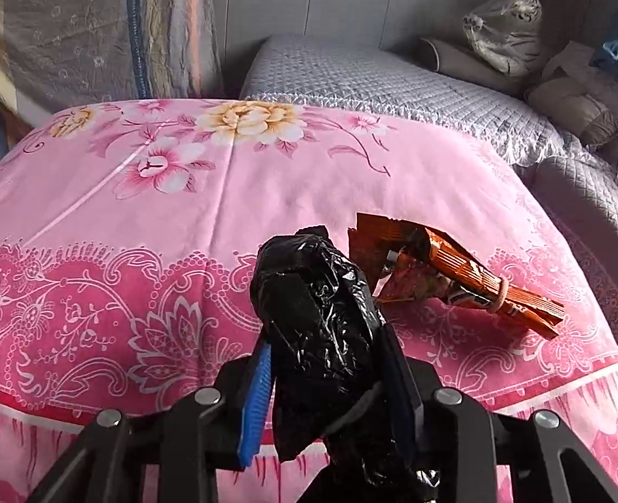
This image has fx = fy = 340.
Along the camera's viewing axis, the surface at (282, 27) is one hundred forty-one centimetres out.
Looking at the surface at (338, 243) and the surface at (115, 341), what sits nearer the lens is the surface at (115, 341).
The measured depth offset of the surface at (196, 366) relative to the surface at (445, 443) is eleven centimetres.
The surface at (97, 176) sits twenty-eight centimetres from the camera.
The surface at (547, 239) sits twenty-seven centimetres from the camera.
